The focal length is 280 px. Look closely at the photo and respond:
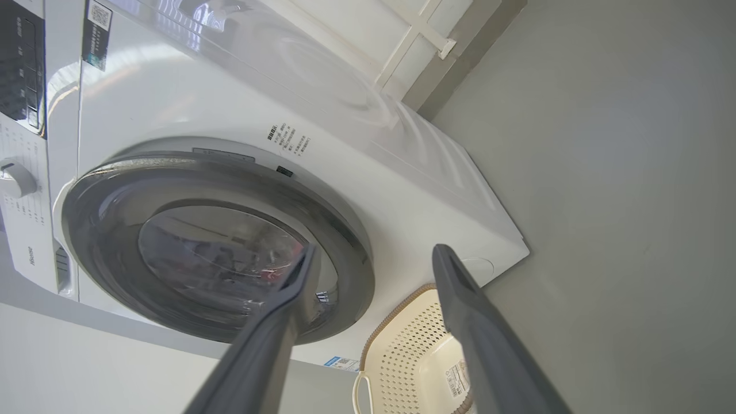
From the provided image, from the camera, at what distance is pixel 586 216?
0.440 m

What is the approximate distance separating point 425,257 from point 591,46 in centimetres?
56.7

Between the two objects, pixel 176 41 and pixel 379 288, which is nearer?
pixel 176 41

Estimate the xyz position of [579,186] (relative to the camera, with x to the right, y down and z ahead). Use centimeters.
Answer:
(36.2, -3.4, 46.9)

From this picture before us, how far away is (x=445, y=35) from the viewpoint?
954 mm

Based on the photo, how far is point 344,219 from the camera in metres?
0.361

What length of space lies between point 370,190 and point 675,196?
1.321 ft

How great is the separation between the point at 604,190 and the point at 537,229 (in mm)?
118

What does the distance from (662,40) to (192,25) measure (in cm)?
71.1

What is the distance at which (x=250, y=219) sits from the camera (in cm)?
38.2

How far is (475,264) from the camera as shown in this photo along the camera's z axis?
0.481 m

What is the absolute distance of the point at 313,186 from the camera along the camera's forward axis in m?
0.364

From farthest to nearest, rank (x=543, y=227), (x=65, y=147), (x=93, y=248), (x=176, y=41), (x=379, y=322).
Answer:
(x=379, y=322), (x=543, y=227), (x=93, y=248), (x=65, y=147), (x=176, y=41)

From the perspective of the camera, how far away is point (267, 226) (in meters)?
0.397

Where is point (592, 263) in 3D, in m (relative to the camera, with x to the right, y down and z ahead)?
(0.332, 0.085, 0.405)

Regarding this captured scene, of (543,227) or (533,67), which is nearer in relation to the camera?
(543,227)

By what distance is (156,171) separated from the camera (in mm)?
308

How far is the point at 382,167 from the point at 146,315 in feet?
1.695

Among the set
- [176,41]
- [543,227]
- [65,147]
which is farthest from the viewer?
[543,227]

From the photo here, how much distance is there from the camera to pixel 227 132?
1.041ft

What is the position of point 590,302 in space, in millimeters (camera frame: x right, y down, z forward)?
(316, 135, 386)

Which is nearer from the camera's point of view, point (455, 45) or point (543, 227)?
point (543, 227)

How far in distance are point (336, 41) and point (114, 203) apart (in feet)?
2.678
